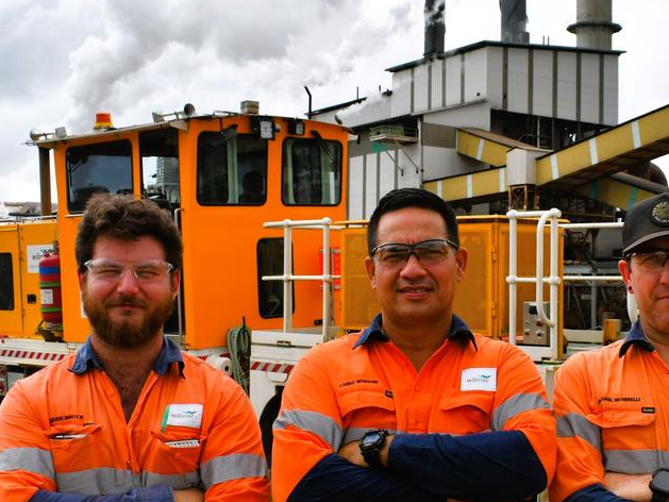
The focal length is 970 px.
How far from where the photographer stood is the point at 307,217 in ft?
32.7

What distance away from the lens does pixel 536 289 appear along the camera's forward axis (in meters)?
7.36

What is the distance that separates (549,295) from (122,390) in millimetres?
5117

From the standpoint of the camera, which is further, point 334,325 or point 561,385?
point 334,325

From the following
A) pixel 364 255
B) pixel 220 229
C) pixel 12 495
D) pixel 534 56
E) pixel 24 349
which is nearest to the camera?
pixel 12 495

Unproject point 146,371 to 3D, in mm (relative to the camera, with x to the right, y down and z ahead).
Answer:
(-546, 355, 2913)

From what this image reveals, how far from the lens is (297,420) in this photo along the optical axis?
2.76 meters

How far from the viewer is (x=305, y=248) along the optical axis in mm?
9553

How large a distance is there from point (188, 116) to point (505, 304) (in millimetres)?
3577

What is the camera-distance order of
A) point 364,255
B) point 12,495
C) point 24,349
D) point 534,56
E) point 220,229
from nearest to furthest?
point 12,495
point 364,255
point 220,229
point 24,349
point 534,56

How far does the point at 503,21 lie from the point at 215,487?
119 feet

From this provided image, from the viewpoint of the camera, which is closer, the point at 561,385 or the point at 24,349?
the point at 561,385

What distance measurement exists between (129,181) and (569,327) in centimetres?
446

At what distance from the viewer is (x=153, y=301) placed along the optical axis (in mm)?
2854

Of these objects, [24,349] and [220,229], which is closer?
[220,229]

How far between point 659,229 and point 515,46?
100 feet

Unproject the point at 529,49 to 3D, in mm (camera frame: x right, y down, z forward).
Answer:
(6506, -6749, 32234)

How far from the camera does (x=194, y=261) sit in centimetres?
923

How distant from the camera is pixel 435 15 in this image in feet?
121

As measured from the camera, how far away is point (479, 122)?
32.6m

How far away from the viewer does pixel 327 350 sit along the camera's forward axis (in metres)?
2.90

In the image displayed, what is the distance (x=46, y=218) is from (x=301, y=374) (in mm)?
9038

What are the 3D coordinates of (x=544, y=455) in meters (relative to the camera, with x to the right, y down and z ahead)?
(0.58, 0.57, 2.64)
